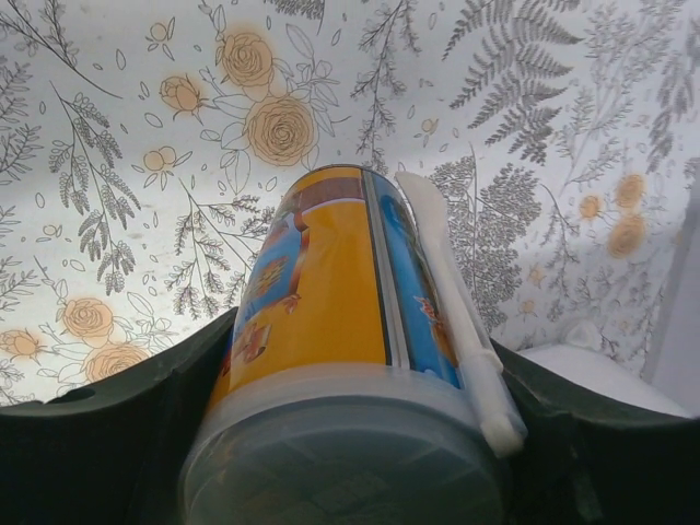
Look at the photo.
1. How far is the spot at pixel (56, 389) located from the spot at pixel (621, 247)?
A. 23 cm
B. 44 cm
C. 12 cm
B
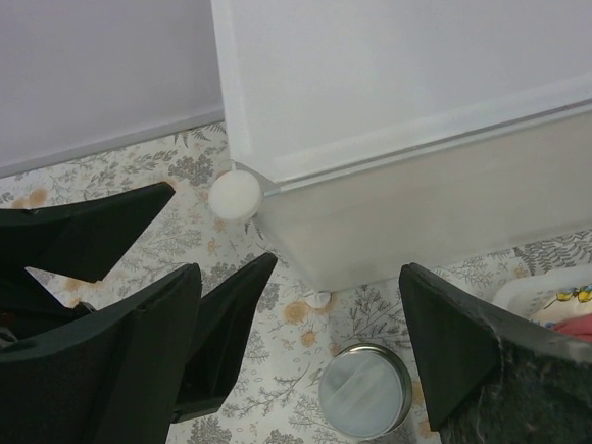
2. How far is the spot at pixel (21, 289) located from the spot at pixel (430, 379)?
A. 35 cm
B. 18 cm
B
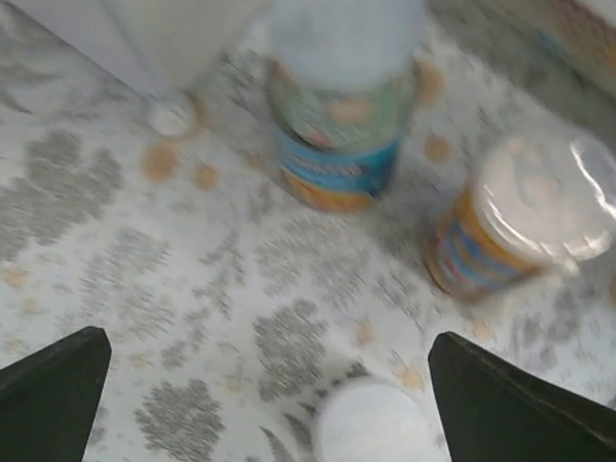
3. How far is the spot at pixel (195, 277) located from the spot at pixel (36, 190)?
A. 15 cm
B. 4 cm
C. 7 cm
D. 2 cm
A
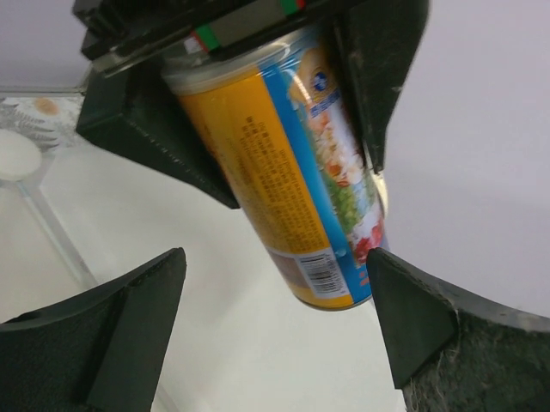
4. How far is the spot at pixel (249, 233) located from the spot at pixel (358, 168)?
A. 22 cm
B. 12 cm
A
